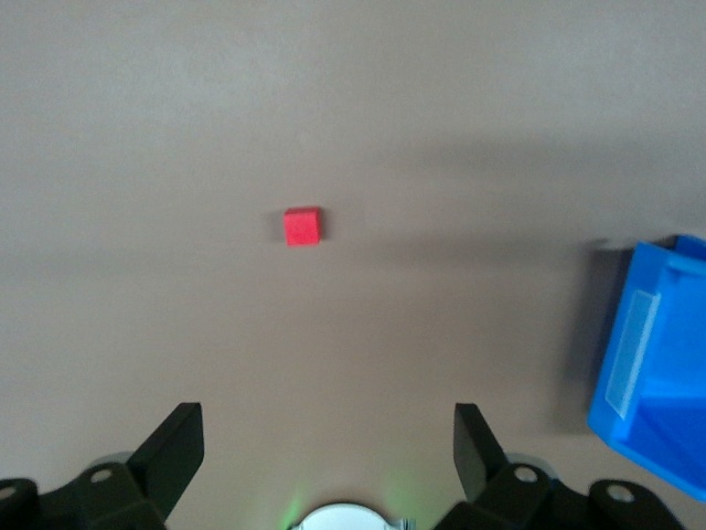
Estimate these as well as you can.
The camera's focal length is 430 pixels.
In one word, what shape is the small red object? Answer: cube
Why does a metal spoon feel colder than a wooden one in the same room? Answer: Metal conducts heat away from your hand faster than wood does.
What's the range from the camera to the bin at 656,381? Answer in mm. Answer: Approximately 541 mm.
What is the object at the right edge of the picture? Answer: a blue plastic bin
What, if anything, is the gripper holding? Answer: nothing
